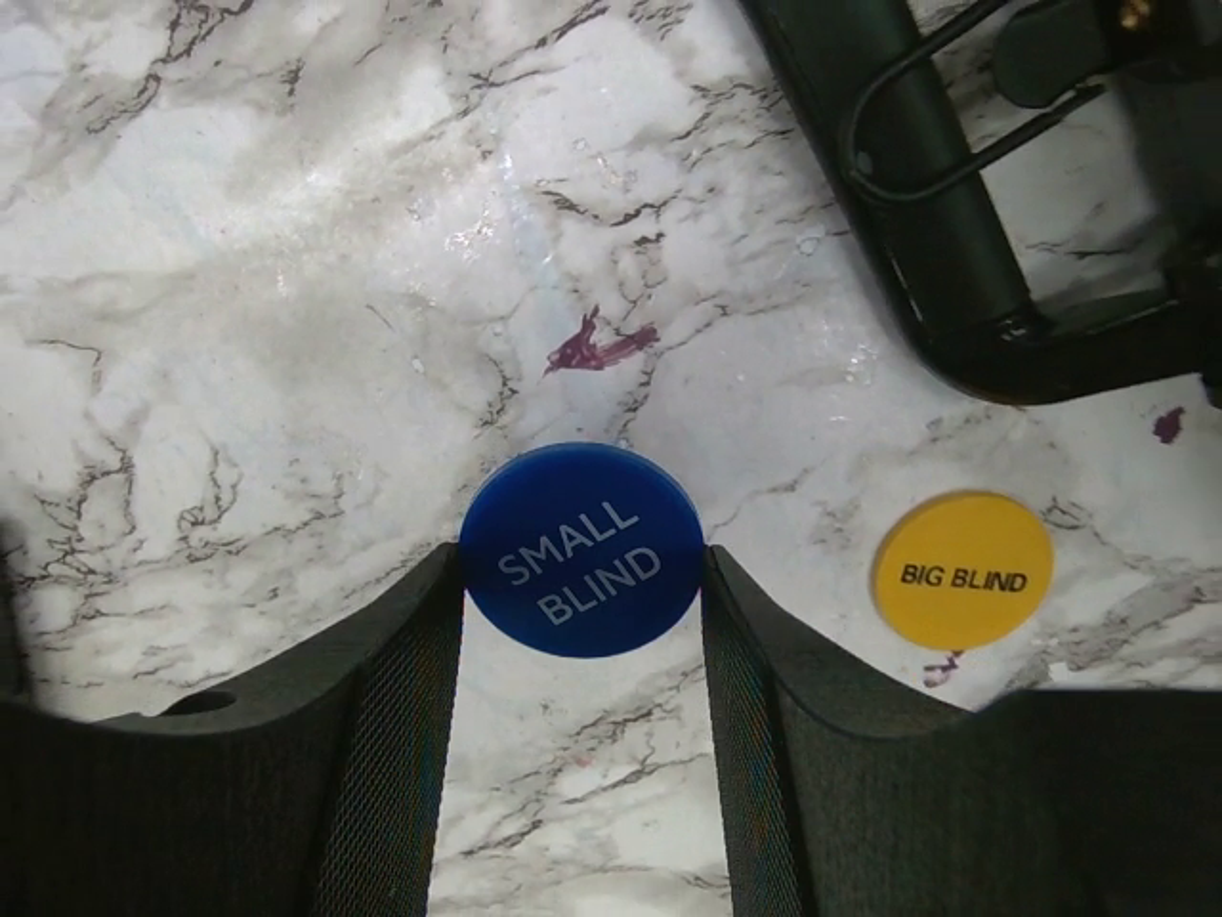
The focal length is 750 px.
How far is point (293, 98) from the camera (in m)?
0.16
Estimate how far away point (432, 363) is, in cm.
18.5
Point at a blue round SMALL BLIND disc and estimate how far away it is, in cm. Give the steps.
Position in the image: (583, 539)
Edges: (461, 550), (701, 550)
Apparent size = 701 − 461 = 240 px
True size ≈ 4.7 cm
Depth = focal length × true size / apparent size = 750 × 4.7 / 240 = 14.7 cm
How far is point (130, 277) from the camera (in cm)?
17.7
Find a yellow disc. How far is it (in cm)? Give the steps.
Position in the image: (965, 562)
Edges: (900, 633), (1024, 509)
Apparent size = √((1024 − 900)² + (633 − 509)²) = 175 px
True size ≈ 4.7 cm
Depth = focal length × true size / apparent size = 750 × 4.7 / 175 = 20.1 cm
